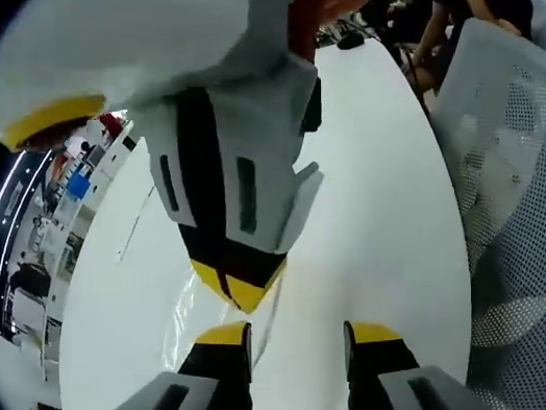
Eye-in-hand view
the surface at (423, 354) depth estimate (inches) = 4.3
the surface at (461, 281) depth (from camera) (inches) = 4.9
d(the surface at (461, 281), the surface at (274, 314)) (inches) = 6.8
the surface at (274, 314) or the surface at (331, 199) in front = surface at (274, 314)
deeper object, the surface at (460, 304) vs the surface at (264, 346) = surface at (264, 346)
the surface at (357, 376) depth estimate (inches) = 2.3
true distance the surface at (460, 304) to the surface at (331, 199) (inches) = 6.6
